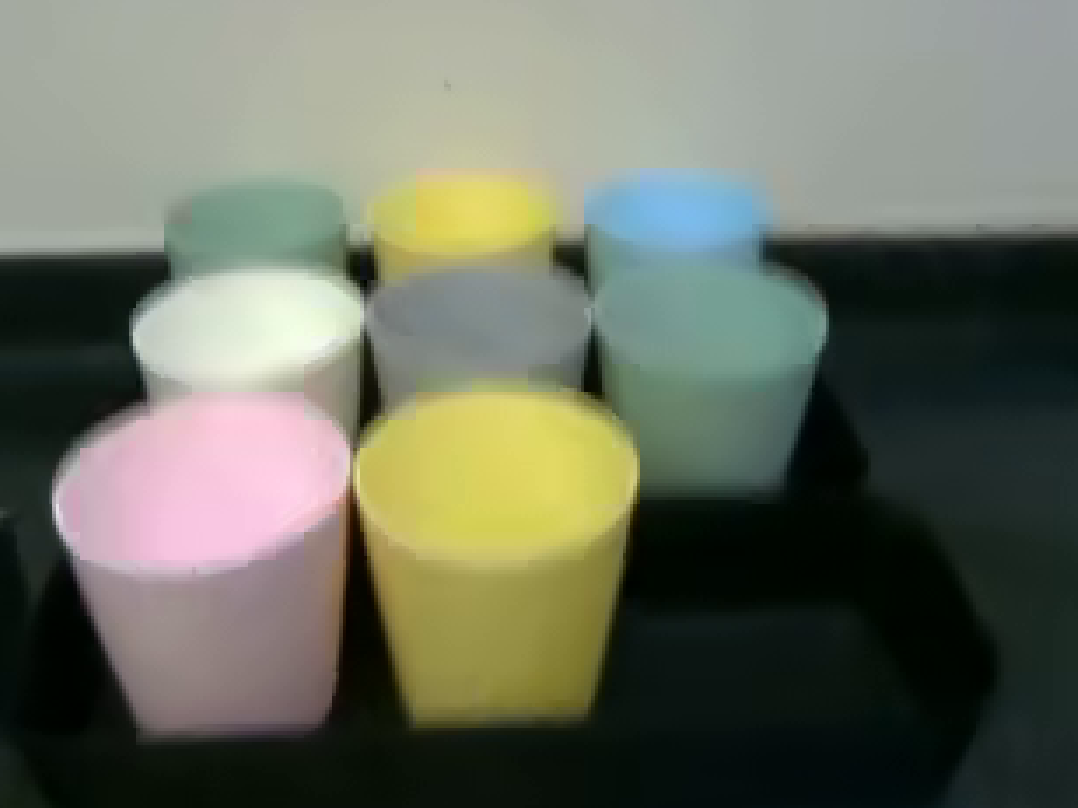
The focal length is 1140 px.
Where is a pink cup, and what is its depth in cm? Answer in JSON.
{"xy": [204, 480], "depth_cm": 34.2}
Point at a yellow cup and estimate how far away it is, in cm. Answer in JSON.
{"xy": [495, 463], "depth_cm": 34.4}
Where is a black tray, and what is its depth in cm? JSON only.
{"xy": [803, 655], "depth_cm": 36.3}
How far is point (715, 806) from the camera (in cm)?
31.2
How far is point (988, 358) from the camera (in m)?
0.561
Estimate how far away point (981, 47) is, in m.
0.498
